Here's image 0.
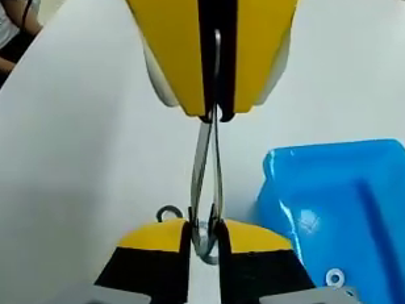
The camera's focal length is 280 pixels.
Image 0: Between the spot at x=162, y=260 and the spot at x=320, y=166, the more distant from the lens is the spot at x=320, y=166.
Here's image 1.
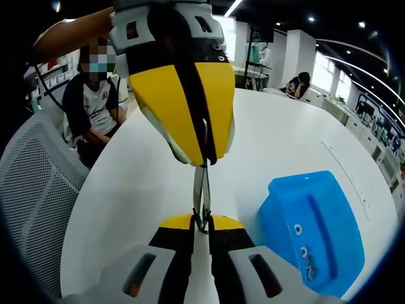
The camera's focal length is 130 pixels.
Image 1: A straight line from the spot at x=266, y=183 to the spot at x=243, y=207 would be 5.7 cm long.
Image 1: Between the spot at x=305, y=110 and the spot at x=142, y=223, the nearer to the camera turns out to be the spot at x=142, y=223.
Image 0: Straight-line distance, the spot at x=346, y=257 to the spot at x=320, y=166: 7.5 cm.
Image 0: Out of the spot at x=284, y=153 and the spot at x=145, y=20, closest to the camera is the spot at x=145, y=20.
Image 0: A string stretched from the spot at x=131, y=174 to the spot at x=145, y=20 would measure 17.9 cm.
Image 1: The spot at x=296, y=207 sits 14.3 cm from the camera.
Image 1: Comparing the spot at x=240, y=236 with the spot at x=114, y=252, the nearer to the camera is the spot at x=240, y=236.
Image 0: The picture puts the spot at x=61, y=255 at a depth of 16.8 cm.
